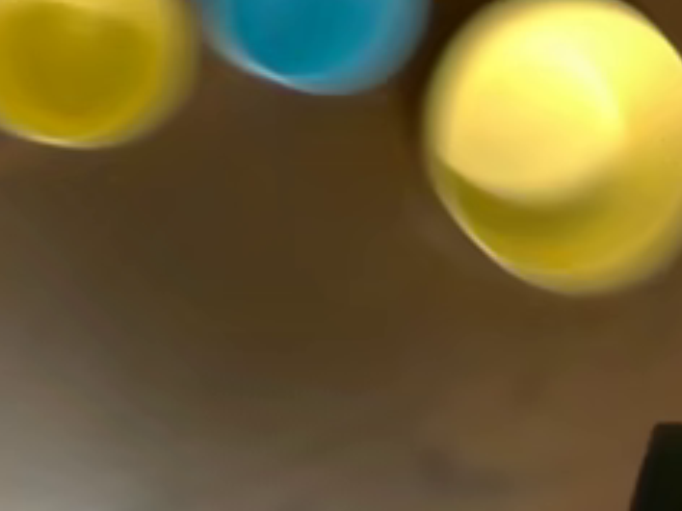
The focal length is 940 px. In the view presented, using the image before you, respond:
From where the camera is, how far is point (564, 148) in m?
0.45

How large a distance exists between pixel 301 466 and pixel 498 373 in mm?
100

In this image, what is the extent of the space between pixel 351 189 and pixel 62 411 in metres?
0.16

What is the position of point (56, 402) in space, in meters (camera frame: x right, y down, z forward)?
(-0.125, 0.065, 0.405)

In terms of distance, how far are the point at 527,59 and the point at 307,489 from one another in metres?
0.22

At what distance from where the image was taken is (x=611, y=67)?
44.1 cm

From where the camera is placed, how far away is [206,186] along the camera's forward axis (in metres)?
0.41

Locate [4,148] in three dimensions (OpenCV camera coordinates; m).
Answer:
(-0.145, -0.045, 0.387)

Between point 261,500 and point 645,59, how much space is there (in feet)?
0.85

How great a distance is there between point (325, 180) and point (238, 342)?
0.08 m

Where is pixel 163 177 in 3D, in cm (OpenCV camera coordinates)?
(-7.9, -3.4, 40.6)

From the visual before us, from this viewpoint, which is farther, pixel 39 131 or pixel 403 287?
pixel 403 287

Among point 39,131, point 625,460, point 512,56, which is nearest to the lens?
point 39,131

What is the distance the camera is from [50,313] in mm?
400

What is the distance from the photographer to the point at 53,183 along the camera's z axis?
39.4cm

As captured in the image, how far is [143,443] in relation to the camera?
1.368 feet

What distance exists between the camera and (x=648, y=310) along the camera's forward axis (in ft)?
1.55

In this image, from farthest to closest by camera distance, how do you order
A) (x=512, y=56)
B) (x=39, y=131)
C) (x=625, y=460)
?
(x=625, y=460), (x=512, y=56), (x=39, y=131)

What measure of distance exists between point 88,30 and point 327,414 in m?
0.20

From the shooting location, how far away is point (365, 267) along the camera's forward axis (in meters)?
0.43

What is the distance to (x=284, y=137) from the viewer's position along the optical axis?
0.42 meters
